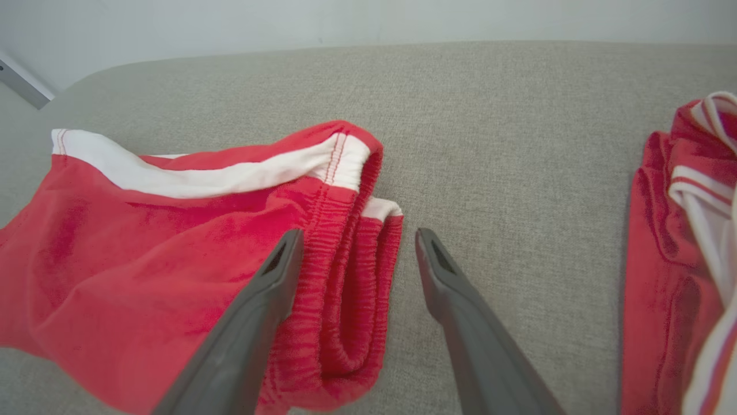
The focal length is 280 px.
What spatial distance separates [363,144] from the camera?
11.3 centimetres

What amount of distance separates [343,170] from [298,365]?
71 mm

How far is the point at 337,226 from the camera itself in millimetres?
107

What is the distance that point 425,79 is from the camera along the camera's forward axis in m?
0.218

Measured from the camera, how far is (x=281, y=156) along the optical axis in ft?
0.410

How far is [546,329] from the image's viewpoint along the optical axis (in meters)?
0.111

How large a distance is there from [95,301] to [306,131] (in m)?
0.118

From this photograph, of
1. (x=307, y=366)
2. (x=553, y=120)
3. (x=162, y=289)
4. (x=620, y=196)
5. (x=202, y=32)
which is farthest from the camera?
(x=202, y=32)

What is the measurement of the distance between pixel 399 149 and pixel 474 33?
31.3cm

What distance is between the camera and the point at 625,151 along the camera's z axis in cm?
14.8

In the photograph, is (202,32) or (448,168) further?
(202,32)

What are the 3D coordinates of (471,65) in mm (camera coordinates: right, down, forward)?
(83, -112, 221)

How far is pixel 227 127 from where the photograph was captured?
0.225m

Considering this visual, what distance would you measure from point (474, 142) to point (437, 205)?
0.051 meters

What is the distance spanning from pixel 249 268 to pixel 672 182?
0.179 meters

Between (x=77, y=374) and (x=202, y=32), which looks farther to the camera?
(x=202, y=32)

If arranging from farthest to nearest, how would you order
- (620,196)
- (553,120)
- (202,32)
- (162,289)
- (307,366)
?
(202,32), (553,120), (620,196), (162,289), (307,366)

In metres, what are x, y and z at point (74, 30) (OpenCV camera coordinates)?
(-0.621, -0.374, 0.550)

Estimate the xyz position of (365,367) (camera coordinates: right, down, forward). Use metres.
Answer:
(-0.001, 0.063, 0.110)

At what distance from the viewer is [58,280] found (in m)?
0.152

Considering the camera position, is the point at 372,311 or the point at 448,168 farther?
the point at 448,168

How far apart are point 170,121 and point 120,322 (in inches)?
7.87

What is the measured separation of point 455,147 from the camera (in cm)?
17.0
